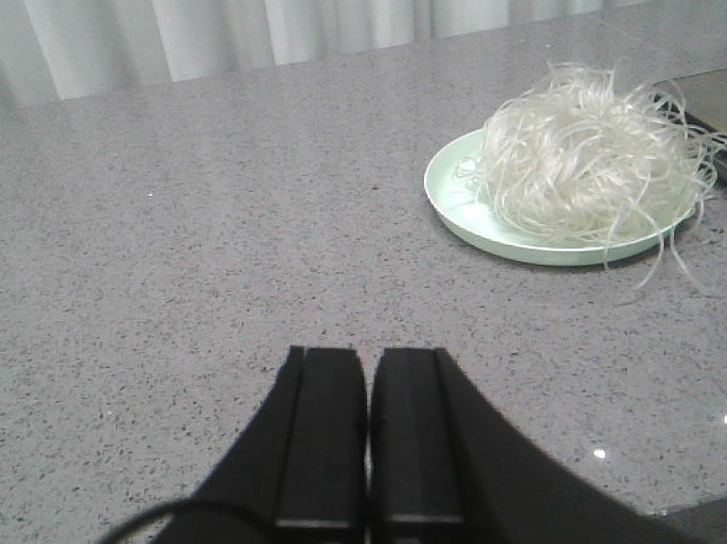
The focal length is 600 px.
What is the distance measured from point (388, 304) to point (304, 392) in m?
0.273

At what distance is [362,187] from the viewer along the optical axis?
0.488 m

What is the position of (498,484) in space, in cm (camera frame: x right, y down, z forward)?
(1.6, 2.5, 7.1)

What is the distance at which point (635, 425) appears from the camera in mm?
285

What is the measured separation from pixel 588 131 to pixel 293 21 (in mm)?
473

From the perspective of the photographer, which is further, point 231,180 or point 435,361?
point 231,180

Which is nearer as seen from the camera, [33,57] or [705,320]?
[705,320]

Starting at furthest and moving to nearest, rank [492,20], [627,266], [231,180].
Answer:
1. [492,20]
2. [231,180]
3. [627,266]

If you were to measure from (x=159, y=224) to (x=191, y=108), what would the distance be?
9.49 inches

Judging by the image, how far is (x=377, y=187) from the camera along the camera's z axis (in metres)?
0.486

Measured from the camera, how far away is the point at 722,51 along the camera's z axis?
628 millimetres

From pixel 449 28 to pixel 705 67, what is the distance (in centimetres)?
31.9

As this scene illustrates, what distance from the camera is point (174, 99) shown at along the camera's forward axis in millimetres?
699

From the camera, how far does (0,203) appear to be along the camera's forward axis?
534 mm

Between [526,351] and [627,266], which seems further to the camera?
[627,266]

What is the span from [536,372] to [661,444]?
0.214ft

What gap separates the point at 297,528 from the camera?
2.87 inches

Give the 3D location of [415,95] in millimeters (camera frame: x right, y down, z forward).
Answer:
(55, -186, 630)

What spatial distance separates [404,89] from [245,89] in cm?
18.9

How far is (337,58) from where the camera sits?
751 millimetres

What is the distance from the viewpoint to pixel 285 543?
0.074 meters

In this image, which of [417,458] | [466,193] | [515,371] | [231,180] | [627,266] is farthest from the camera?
[231,180]

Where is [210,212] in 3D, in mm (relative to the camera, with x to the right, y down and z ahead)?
(-122, -48, 484)
